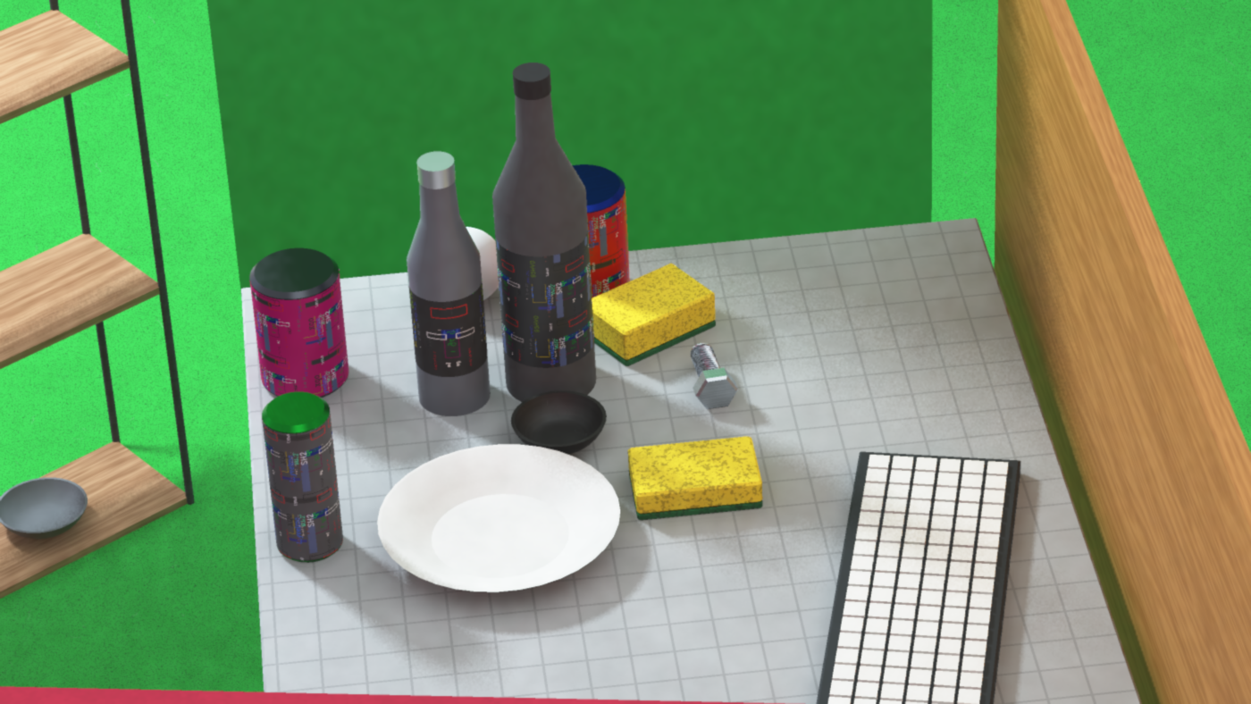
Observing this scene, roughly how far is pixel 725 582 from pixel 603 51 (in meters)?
0.765

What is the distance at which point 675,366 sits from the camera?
3.331 metres

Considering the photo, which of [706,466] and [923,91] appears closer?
[706,466]

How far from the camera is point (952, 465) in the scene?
10.411ft

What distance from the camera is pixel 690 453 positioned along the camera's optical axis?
10.449 feet

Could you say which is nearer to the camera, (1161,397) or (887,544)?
(1161,397)

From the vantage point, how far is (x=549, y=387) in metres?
3.279

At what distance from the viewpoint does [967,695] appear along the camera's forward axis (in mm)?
2939

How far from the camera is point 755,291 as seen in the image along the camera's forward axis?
3418 millimetres

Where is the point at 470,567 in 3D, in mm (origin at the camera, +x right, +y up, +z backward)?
(-122, -169, -3111)

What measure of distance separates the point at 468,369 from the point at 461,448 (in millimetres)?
66

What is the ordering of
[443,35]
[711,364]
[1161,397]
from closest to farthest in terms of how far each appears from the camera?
[1161,397] → [711,364] → [443,35]

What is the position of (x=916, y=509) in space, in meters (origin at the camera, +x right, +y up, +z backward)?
(0.230, -0.124, -3.127)

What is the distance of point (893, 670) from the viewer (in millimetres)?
2966

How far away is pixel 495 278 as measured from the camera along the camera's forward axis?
133.57 inches

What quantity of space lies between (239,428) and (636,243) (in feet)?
3.529

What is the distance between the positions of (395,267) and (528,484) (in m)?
0.656
